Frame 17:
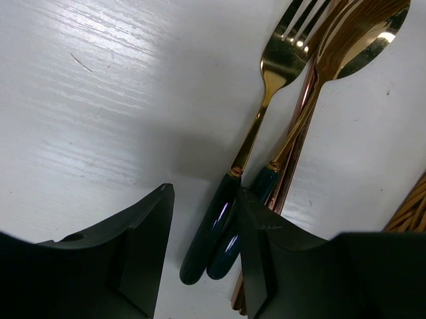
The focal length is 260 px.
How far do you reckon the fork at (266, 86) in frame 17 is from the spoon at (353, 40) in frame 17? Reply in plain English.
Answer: The vector from the fork at (266, 86) in frame 17 to the spoon at (353, 40) in frame 17 has a length of 1.8 inches.
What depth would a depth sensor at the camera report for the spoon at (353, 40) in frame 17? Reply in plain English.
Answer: The spoon at (353, 40) in frame 17 sits 4.9 inches from the camera.
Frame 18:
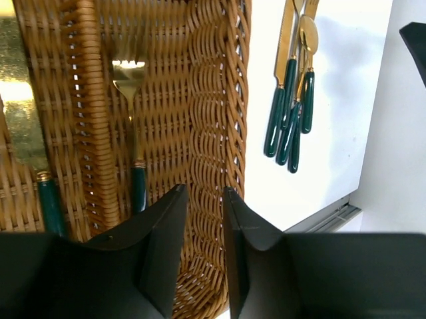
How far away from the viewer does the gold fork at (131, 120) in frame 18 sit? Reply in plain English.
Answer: Relative to the camera, the gold fork at (131, 120) in frame 18 sits at a depth of 7.7 inches.
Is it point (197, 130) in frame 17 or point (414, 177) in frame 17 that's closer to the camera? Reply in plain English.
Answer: Out of point (197, 130) in frame 17 and point (414, 177) in frame 17, closest to the camera is point (197, 130) in frame 17.
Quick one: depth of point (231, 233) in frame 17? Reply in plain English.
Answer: The depth of point (231, 233) in frame 17 is 6.3 inches.
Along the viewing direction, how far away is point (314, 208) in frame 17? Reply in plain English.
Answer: Point (314, 208) in frame 17 lies at roughly 6.7 inches from the camera.
